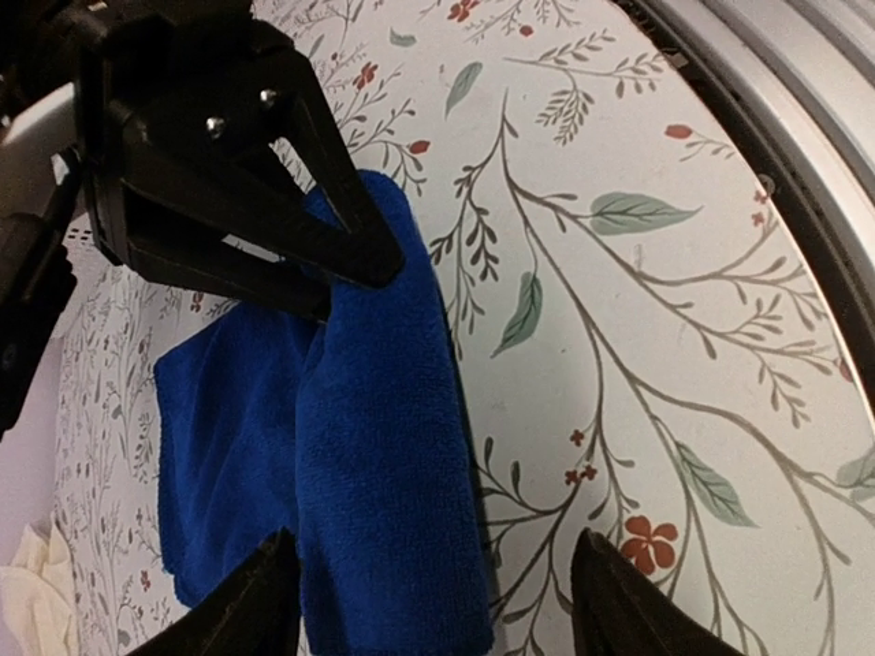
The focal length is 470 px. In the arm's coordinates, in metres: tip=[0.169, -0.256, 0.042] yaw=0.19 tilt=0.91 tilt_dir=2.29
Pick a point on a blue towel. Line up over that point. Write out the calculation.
Blue towel: pixel (320, 431)
Where the gripper would land: (452, 552)
Error right in the picture ~ -0.032 m
Error up in the picture ~ 0.029 m
Picture right, in the arm's axes = (cos(yaw), sin(yaw)) = (cos(0.19), sin(0.19)) = (0.982, 0.189)
Picture up, in the arm's axes = (-sin(yaw), cos(yaw)) = (-0.189, 0.982)
Move = error right * picture right + error up * picture up = -0.032 * (0.982, 0.189) + 0.029 * (-0.189, 0.982) = (-0.037, 0.022) m
Goal = tip + move = (0.169, -0.256) + (-0.037, 0.022) = (0.132, -0.234) m
Length of the move = sqrt((-0.037)**2 + 0.022**2) = 0.043 m
Lined up already (within 0.02 m)? 0.043 >= 0.02, so no
